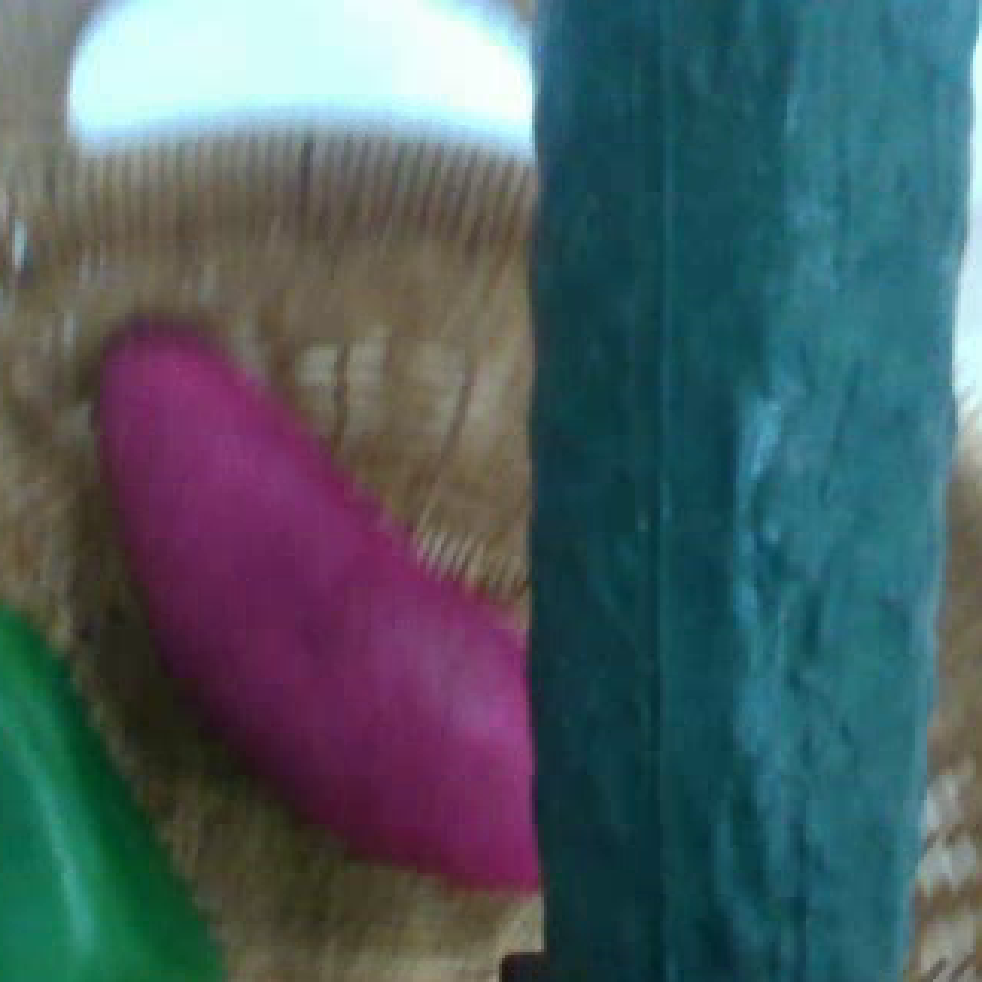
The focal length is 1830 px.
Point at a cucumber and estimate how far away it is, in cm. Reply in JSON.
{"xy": [752, 156], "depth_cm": 12.2}
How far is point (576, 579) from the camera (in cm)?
13.7
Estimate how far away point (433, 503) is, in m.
0.327
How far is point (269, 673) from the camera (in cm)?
28.7
